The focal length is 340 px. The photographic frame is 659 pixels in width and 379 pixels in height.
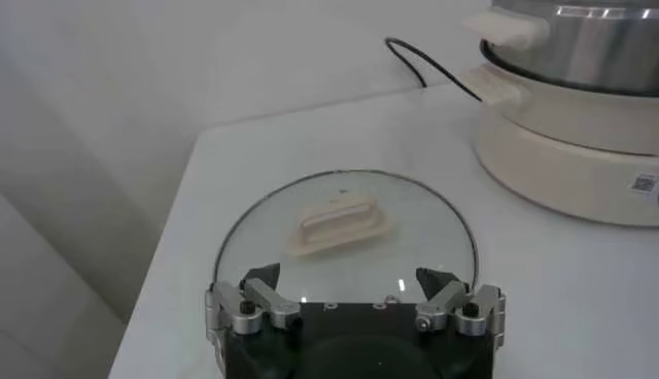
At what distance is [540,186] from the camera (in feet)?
1.187

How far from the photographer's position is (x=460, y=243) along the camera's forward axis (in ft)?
1.153

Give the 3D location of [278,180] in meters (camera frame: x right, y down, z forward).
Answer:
(-0.075, -0.021, 0.496)

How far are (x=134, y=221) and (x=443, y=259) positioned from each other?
68.2 centimetres

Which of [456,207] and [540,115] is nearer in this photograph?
[540,115]

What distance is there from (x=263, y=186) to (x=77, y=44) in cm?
39.5

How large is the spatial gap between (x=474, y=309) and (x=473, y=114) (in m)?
0.490

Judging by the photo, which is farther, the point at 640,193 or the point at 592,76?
the point at 640,193

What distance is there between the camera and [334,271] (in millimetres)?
346

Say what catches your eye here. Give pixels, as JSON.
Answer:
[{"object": "glass lid", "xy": [345, 232]}]

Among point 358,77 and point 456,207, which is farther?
point 358,77

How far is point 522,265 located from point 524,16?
0.227m

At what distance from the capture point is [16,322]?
0.501m

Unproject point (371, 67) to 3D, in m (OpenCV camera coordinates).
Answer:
(0.079, -0.243, 0.646)

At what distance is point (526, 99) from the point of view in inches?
12.90

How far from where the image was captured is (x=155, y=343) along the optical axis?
319 millimetres

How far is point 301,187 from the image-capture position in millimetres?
467

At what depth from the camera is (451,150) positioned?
49.4 centimetres
